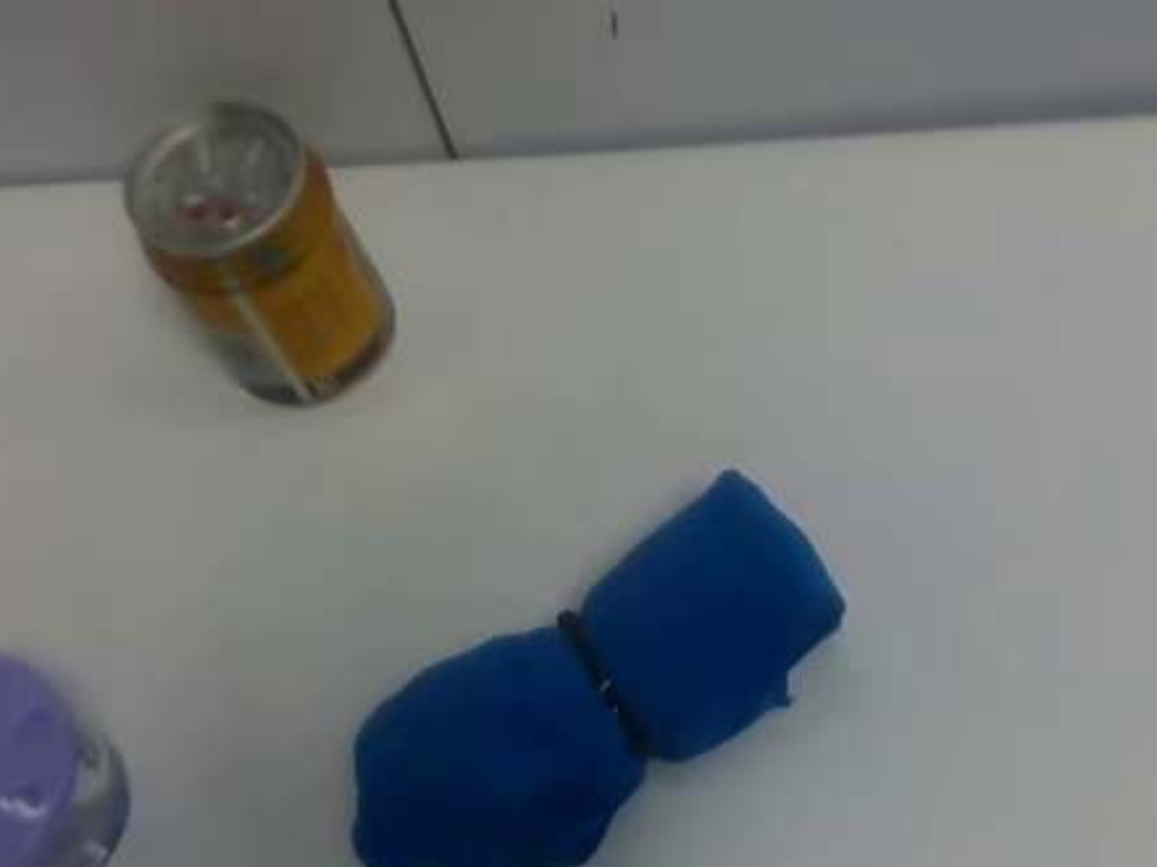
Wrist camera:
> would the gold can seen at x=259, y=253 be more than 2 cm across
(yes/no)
yes
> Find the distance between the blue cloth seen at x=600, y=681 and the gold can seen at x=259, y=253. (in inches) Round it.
The distance is about 7 in.
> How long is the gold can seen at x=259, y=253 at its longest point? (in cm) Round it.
I make the gold can seen at x=259, y=253 about 10 cm.
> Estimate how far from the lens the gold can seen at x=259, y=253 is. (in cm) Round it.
That's 50 cm.
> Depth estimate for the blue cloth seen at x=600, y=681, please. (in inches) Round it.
Roughly 19 in.
